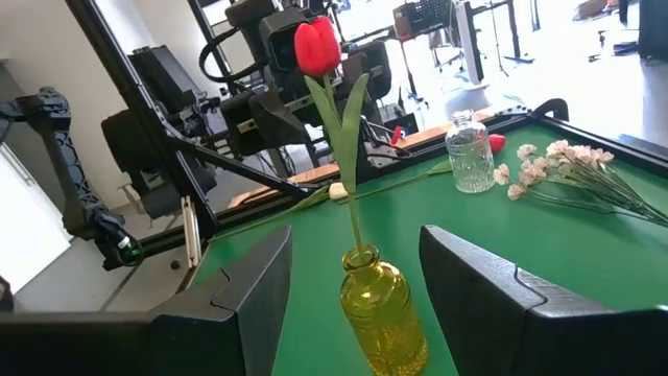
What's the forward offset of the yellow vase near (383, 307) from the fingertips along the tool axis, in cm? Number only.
13.4
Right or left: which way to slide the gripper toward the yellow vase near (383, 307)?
right
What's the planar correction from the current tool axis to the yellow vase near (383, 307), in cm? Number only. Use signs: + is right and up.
[3.2, -14.1]
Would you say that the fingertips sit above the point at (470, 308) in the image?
yes
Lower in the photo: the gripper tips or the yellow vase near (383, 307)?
the yellow vase near (383, 307)
